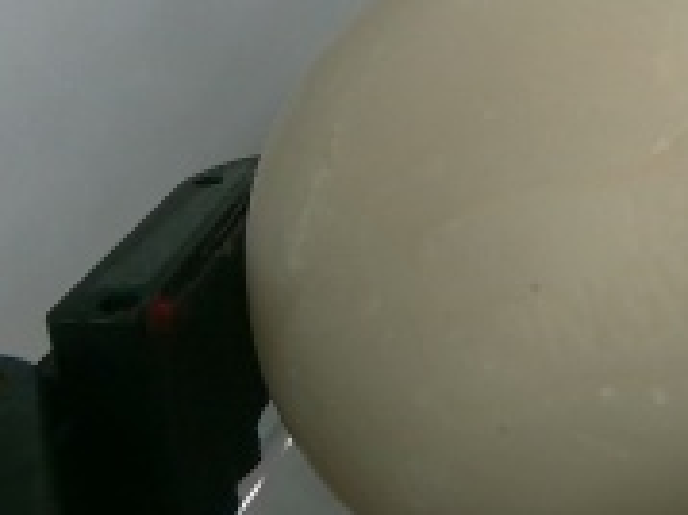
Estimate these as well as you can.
Input: depth of the cream-white smooth round ball located at (605,259)
Output: 6.4 centimetres
Input: depth of the surface at (236,416)
Output: 8.5 centimetres
Input: depth of the surface at (282,270)
Output: 7.5 centimetres
Input: depth of the surface at (13,213)
Output: 17.2 centimetres
